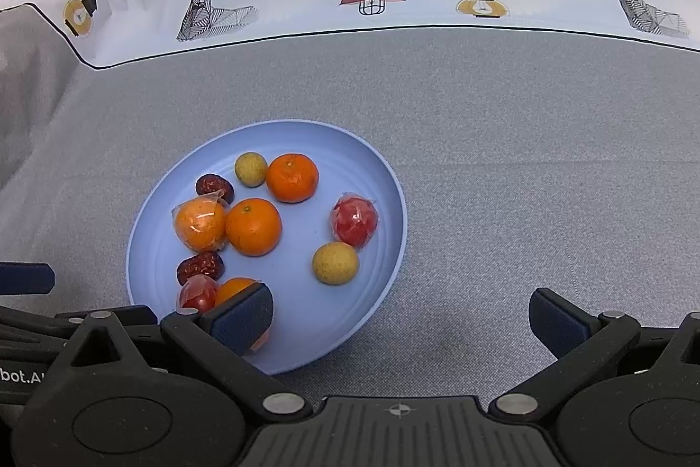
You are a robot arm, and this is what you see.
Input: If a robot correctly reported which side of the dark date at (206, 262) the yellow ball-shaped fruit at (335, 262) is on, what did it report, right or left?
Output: right
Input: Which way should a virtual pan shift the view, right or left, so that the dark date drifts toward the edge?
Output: right
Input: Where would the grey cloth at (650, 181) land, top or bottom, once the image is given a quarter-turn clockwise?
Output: bottom
